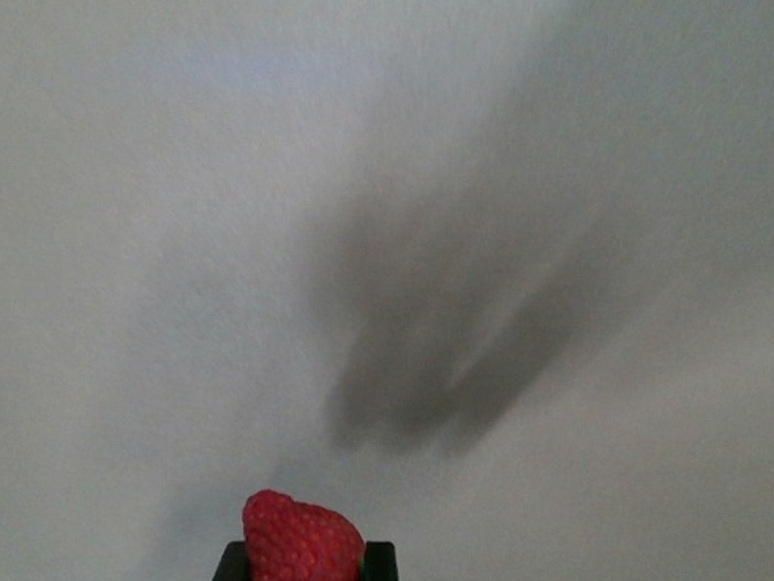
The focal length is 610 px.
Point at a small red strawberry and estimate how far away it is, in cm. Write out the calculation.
Pixel: (304, 547)
Edges: (250, 572), (361, 561)
Size in pixels = √((361 - 250)² + (572 - 561)²) = 112 px
Actual size ≈ 2.6 cm
Depth = focal length · actual size / size in pixels = 610 · 2.6 / 112 = 14.2 cm
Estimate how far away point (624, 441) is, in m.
0.188
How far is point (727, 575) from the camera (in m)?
0.204
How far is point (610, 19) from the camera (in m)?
0.142
